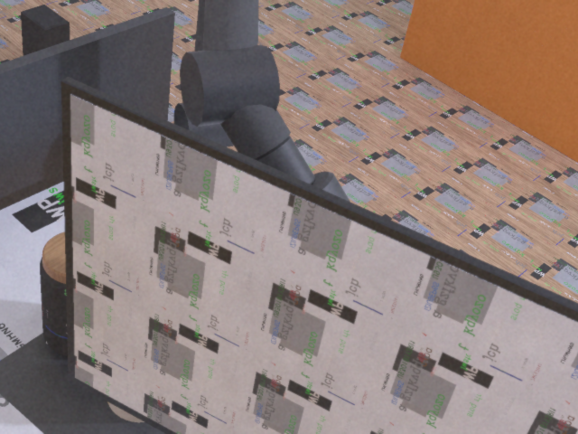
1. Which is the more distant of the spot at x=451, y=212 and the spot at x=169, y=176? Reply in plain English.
I think the spot at x=451, y=212.
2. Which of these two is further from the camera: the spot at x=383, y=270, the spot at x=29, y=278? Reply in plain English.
The spot at x=29, y=278 lies farther out.
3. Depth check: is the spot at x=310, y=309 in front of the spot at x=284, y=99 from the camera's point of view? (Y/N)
Y
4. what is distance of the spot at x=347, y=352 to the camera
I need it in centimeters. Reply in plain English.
The spot at x=347, y=352 sits about 70.9 cm away.
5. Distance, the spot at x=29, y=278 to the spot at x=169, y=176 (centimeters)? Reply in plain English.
The distance is about 52.4 cm.
